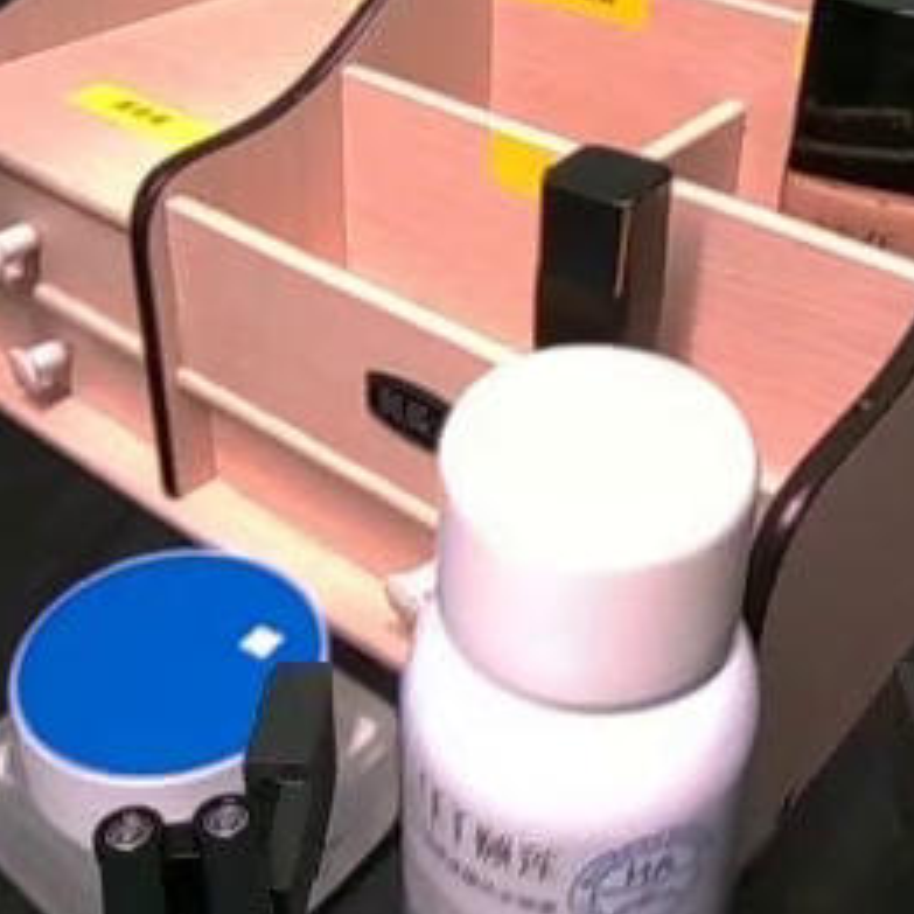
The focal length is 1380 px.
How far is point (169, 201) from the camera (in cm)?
30.8
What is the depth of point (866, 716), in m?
0.301
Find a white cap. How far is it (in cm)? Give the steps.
Position in the image: (600, 464)
Edges: (593, 706), (601, 349)
Apparent size = sqrt((601 - 593)^2 + (706 - 349)^2) = 357 px
Physical size: about 4.1 cm
Distance = focal length * physical size / apparent size = 1380 * 4.1 / 357 = 15.8 cm
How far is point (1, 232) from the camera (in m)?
0.347
